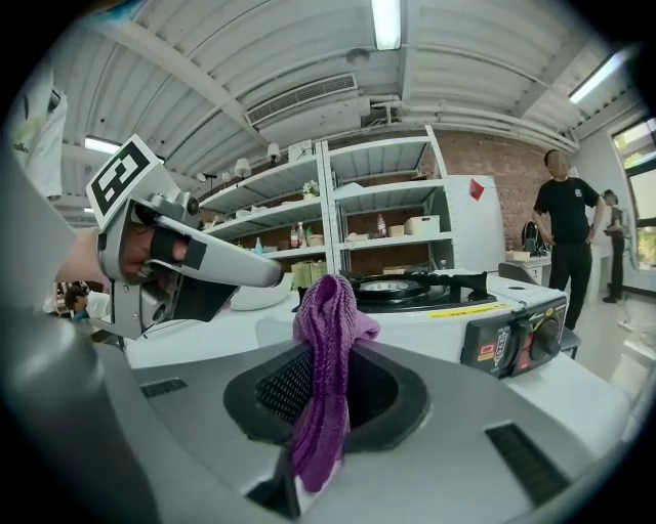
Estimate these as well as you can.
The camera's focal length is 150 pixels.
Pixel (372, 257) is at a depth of 179.1cm.
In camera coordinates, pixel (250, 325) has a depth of 31.8cm.
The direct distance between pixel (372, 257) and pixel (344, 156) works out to 112.7cm.
